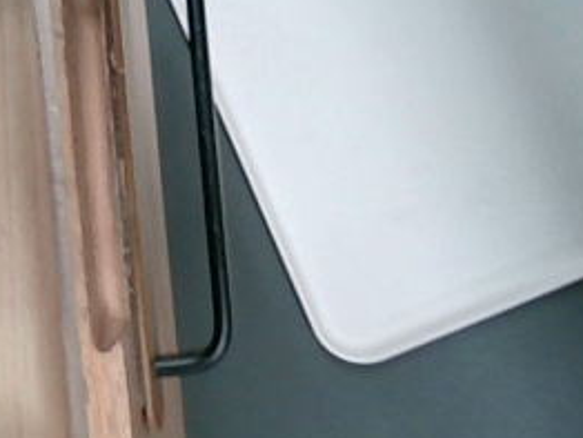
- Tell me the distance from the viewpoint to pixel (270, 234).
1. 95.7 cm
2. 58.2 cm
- 2
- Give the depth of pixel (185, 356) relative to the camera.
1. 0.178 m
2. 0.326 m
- 2
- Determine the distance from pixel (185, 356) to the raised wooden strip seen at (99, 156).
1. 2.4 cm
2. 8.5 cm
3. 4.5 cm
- 2
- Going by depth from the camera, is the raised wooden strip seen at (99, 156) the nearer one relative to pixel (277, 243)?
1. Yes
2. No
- 1
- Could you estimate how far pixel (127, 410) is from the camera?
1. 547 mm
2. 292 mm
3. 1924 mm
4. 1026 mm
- 2
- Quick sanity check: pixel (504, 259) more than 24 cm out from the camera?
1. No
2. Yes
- 2
